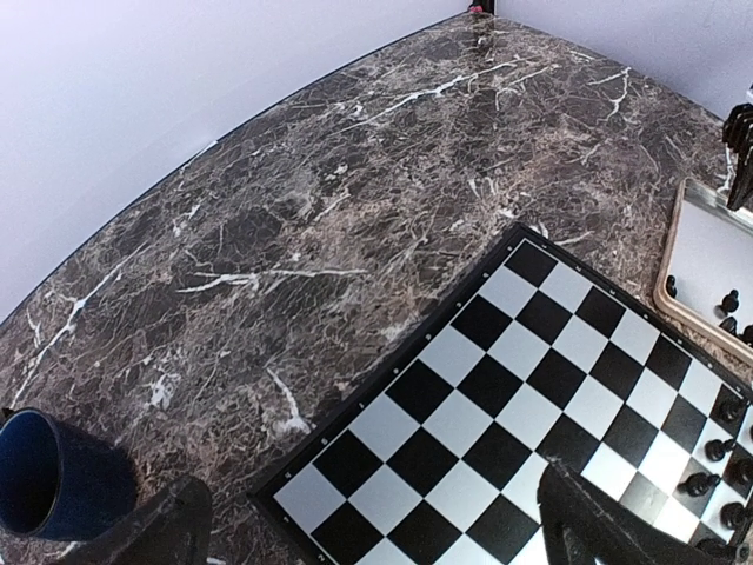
[request] I need to center on the dark blue cup. Shift left or right?
[reply] left
[request] In this wrist-cam shot, should you move up or down to point straight at the dark blue cup?
[reply] down
[request] Is the board @ (539, 364) less than 320 millimetres from the gripper's fingertips?
[reply] yes
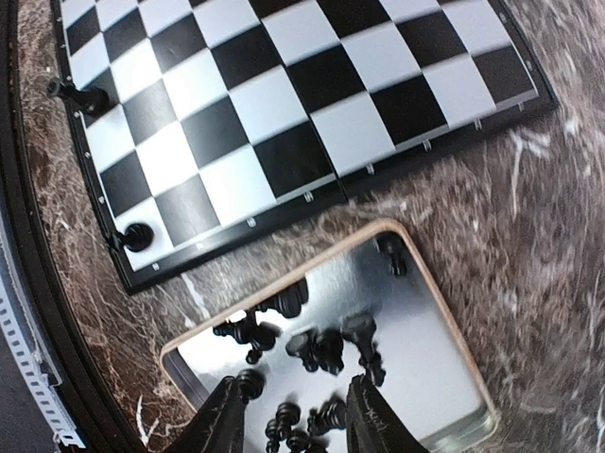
[request] I need to center on the chessboard @ (252, 113). Shift left or right?
[reply] left
[request] In this wrist-cam shot, should you move up or down to point straight at the chessboard @ (252, 113)?
[reply] up
